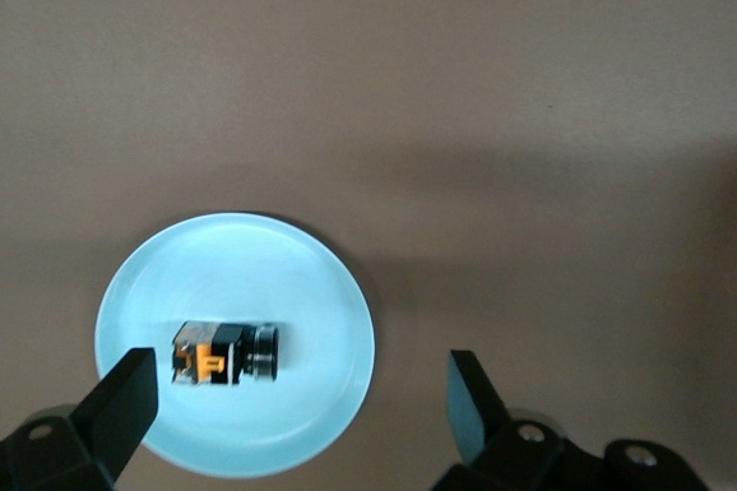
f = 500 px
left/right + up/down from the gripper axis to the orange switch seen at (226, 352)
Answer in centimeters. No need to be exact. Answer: It's 6 centimeters to the left and 5 centimeters down in the gripper's frame.
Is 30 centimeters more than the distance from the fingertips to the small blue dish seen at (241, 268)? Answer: Yes.
